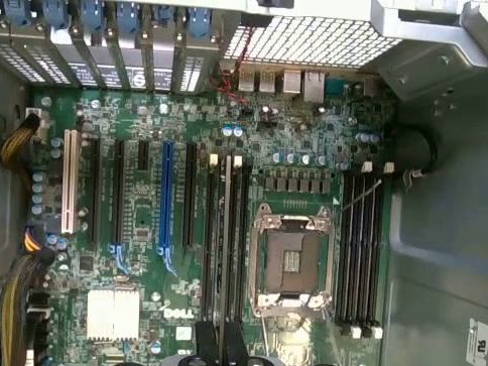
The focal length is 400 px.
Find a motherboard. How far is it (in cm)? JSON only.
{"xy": [184, 210], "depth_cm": 34.7}
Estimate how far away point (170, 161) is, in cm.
33.9
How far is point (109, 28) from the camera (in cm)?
23.1
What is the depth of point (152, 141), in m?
0.346
